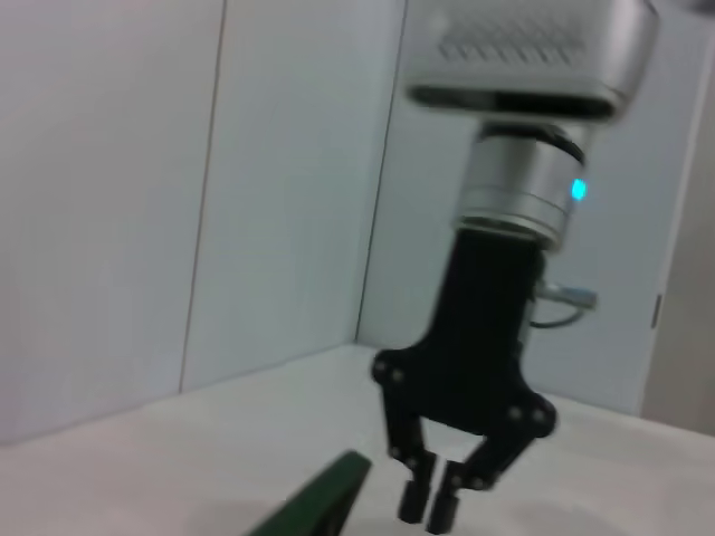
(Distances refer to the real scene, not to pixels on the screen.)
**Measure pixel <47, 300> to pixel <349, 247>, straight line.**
The estimated distance from pixel <349, 247> to pixel <47, 300> is 485 millimetres.

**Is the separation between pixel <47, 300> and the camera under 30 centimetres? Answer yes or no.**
no

